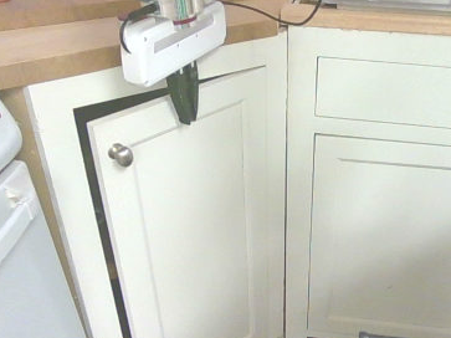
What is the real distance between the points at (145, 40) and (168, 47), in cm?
4.5
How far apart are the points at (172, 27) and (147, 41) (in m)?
0.051
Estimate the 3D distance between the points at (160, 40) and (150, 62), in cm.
3.5
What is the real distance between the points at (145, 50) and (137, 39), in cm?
1.9
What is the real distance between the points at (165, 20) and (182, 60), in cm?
6.5
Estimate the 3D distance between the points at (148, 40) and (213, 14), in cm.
14.6
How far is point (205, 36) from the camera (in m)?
0.722
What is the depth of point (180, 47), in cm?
67.5
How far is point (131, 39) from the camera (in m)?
0.603
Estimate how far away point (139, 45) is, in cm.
60.4
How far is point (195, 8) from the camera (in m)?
0.647
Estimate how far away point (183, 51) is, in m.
0.682
